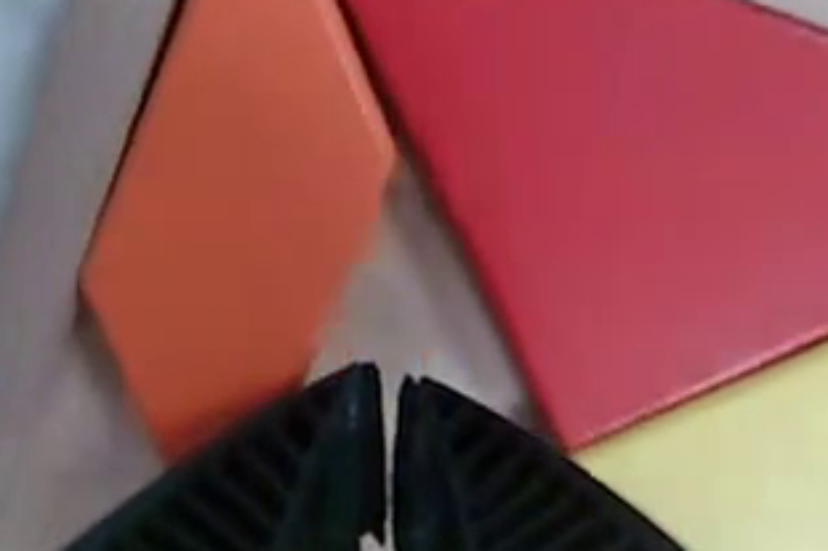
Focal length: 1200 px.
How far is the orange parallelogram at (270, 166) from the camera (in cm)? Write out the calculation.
Actual size: about 2.6 cm
Edge pixels: (138, 117), (380, 208)
Size in pixels = sqrt((380 - 138)^2 + (208 - 117)^2) = 259 px
Depth = focal length * actual size / size in pixels = 1200 * 2.6 / 259 = 12.0 cm
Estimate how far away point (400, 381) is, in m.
0.130
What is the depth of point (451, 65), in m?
0.117
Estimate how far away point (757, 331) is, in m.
0.121
